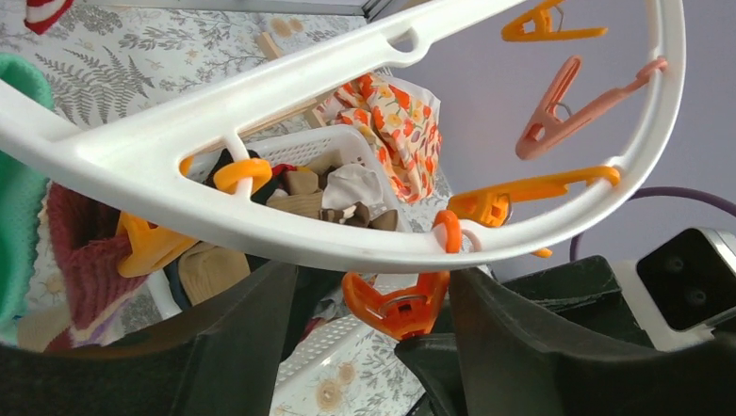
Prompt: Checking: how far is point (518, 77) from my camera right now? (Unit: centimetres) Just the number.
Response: 79.6

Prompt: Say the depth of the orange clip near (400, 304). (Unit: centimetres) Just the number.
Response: 15.1

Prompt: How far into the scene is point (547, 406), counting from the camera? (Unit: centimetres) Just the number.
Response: 6.1

